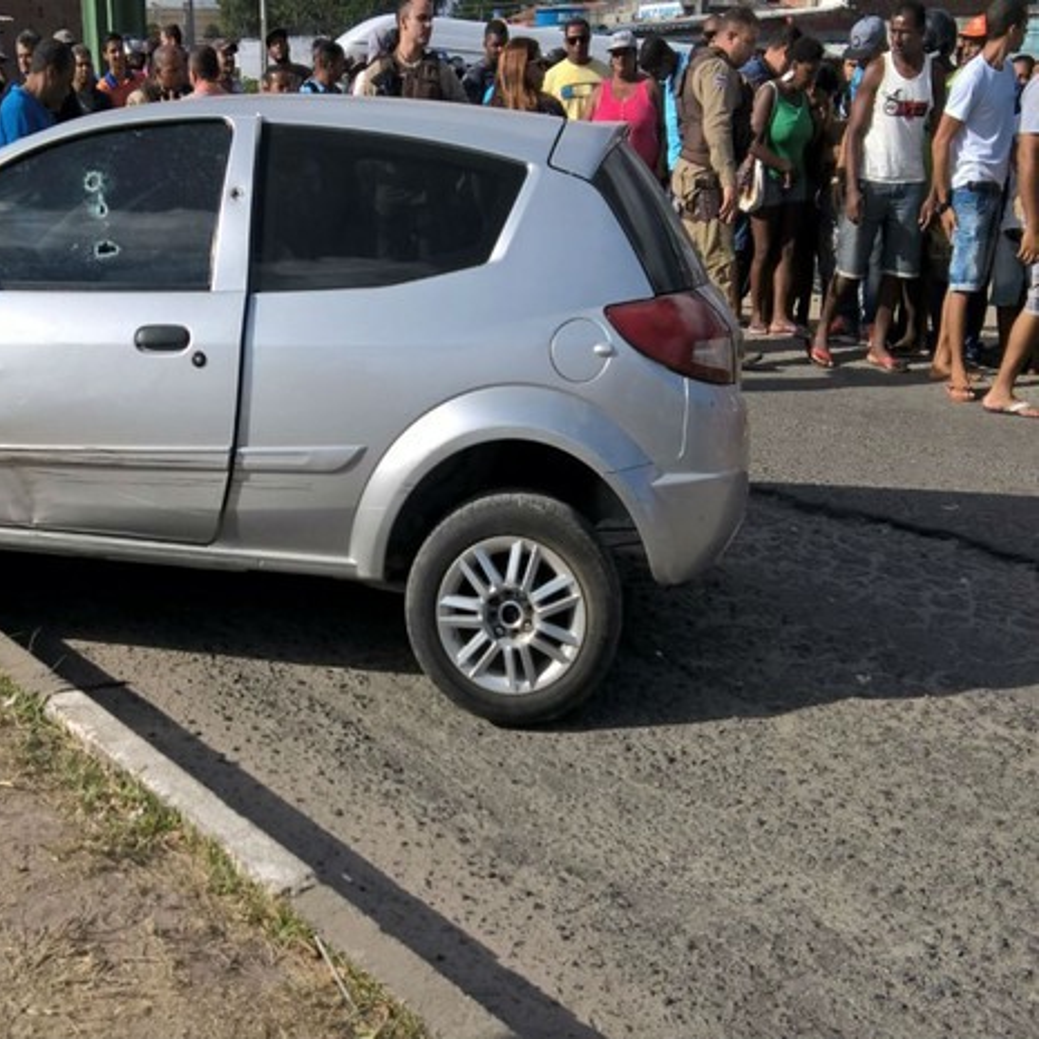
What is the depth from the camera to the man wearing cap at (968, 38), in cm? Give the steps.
Edges: (984, 14), (955, 68)
Physical span across the line of sight: about 41.6 cm
Apparent span = sqrt((984 - 955)^2 + (68 - 14)^2) = 61 px
Focal length: about 1430 px
Distance = focal length * physical span / apparent span = 1430 * 41.6 / 61 = 975.2 cm
